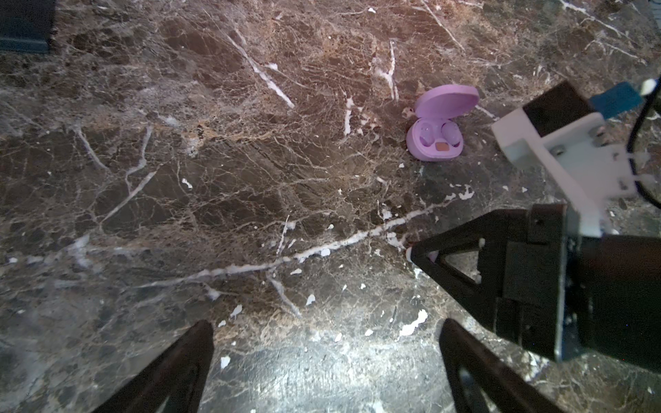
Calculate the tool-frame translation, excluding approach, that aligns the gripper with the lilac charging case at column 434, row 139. 11.2 centimetres to the right / 3.5 centimetres up.
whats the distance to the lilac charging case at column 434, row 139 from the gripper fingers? About 20.2 centimetres.
